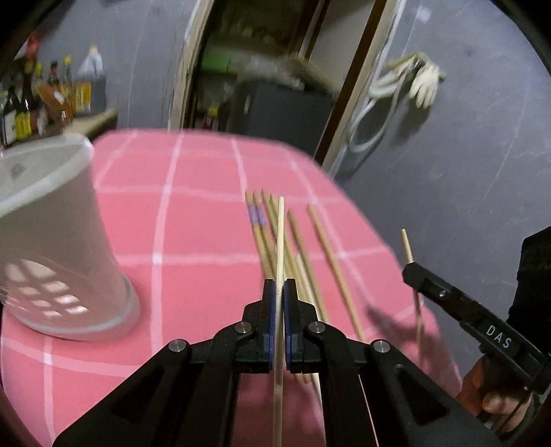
Determine the distance from the spot at <227, 240> to the spot at <253, 216>. Answer in m.
Answer:
0.053 m.
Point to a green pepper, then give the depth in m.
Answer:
I can't tell, because I don't see any green pepper.
camera to the spot at <397, 298> distance pls
Answer in m.
Answer:
0.219 m.
Locate the table and estimate the distance from the camera (m).
Answer:
<193, 241>, 0.200 m
